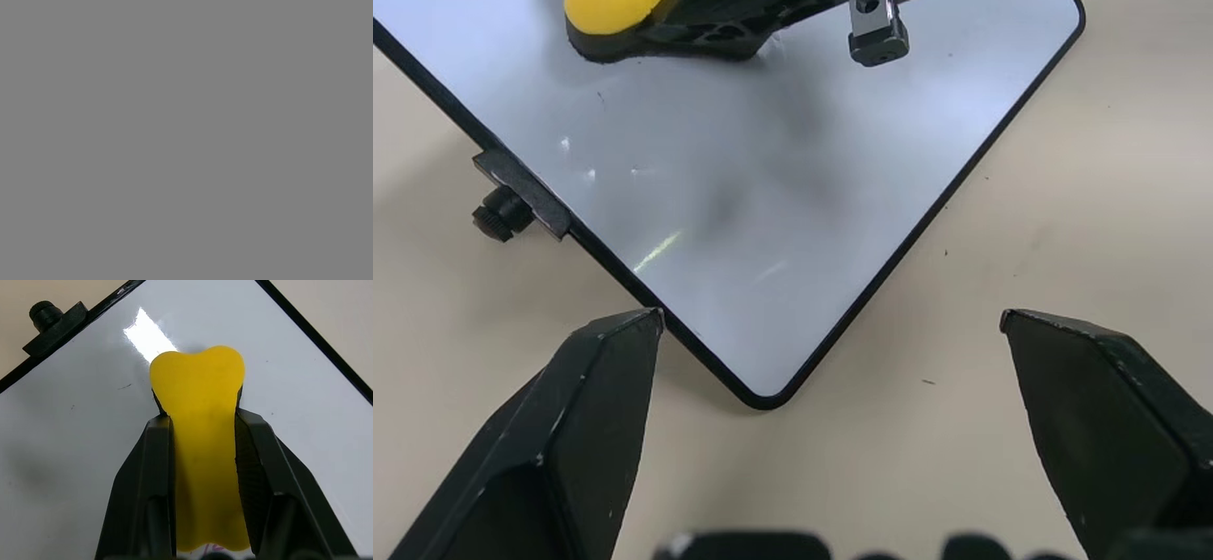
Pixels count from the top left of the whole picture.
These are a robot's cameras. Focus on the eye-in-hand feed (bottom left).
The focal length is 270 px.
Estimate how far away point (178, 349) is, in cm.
11.3
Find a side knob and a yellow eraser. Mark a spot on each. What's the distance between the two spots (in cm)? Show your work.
Side knob: pixel (45, 315), depth ≈ 10.1 cm
Yellow eraser: pixel (199, 410), depth ≈ 9.4 cm
Difference across the image ≈ 6.7 cm
Depth difference = 10.1 − 9.4 = 0.7 cm
Straight-line distance = √(difference across the image² + depth difference²) = √(6.7² + 0.7²) = 6.7 cm
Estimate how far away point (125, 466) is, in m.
0.07
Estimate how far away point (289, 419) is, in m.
0.11
